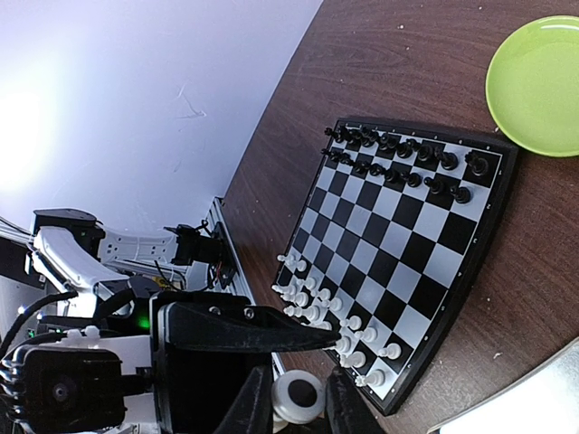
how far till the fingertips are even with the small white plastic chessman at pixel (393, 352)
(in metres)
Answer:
0.125 m
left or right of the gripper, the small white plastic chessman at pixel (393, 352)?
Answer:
right
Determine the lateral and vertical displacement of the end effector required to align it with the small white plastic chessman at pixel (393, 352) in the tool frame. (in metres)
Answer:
0.092 m right, 0.137 m down
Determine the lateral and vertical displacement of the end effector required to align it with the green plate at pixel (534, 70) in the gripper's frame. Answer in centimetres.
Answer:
22.7 cm right, 13.0 cm up
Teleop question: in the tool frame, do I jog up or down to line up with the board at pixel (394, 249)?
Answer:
down
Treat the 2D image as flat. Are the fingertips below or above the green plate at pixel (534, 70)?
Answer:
below
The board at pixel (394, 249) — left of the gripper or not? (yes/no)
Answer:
no
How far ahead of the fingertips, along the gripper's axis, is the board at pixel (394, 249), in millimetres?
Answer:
200 mm
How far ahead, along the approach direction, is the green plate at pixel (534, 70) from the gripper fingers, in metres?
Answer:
0.184 m
